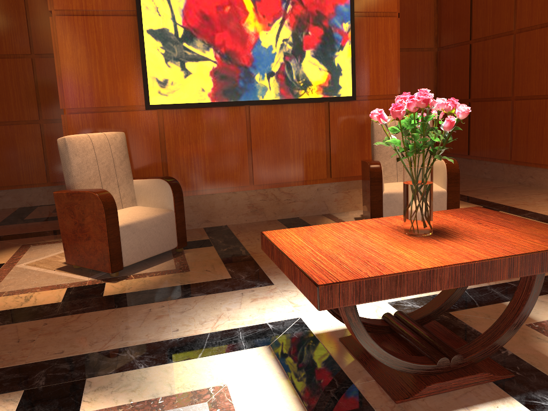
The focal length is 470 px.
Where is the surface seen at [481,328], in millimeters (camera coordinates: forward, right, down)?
(2257, 987, 677)

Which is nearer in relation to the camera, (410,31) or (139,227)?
(139,227)

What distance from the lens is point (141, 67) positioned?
163 inches

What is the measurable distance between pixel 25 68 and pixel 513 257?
595cm

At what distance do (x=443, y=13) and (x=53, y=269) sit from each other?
6.36 m

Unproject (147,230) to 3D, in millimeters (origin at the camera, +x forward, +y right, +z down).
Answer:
(3414, -907, 320)

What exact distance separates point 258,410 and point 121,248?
6.07ft

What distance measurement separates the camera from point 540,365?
193cm

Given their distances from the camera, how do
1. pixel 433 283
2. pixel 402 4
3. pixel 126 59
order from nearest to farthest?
1. pixel 433 283
2. pixel 126 59
3. pixel 402 4

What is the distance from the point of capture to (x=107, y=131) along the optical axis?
13.5 ft

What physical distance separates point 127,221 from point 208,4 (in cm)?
207

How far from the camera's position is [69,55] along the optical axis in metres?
3.96

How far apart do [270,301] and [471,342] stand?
1.14 meters

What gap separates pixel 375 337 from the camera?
2.14 meters

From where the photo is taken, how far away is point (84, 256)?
3313 mm

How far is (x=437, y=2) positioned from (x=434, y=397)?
6.80 metres

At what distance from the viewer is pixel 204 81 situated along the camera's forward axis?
4.23 metres

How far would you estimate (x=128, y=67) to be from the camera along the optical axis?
410 cm

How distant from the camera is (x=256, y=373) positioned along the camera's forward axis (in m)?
1.97

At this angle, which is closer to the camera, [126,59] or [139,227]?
[139,227]

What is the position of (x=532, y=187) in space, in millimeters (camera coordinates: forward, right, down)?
(5716, 3119, 13)

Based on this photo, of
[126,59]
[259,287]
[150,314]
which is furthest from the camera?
[126,59]

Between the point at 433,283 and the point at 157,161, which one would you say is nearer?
the point at 433,283
